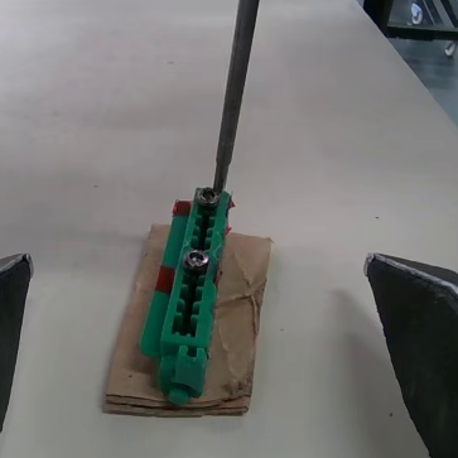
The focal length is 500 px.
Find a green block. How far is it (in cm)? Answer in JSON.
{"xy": [177, 336], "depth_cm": 9.0}
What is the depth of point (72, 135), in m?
0.158
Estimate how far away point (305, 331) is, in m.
0.102
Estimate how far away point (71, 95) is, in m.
0.178
